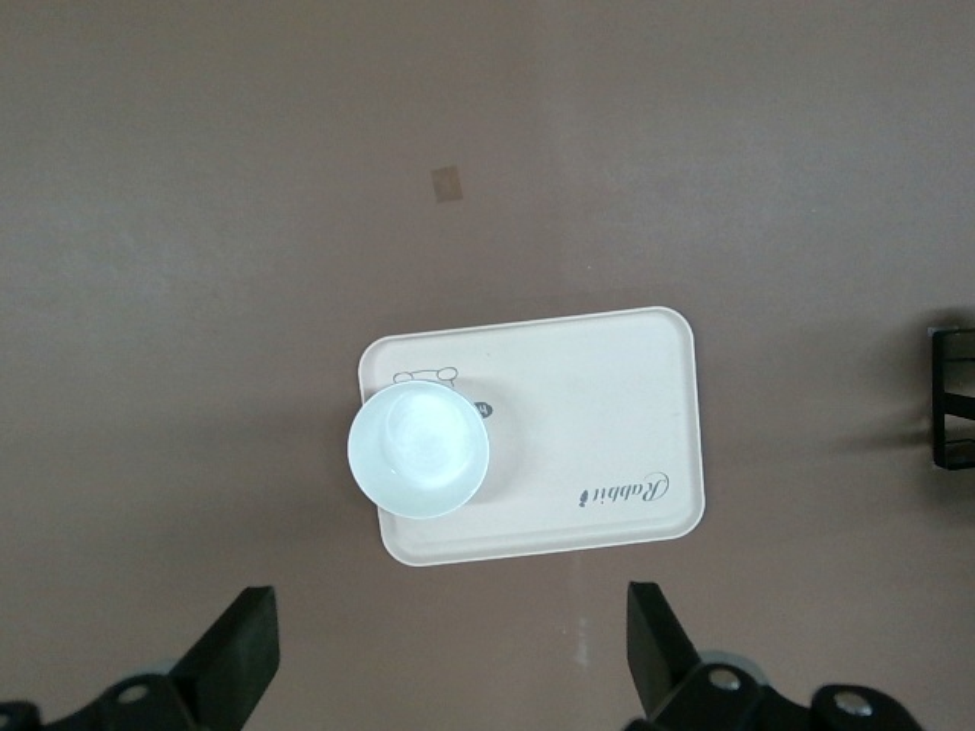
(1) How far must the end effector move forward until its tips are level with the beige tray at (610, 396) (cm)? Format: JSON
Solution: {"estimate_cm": 38.3}
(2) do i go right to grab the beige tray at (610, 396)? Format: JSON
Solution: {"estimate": true}
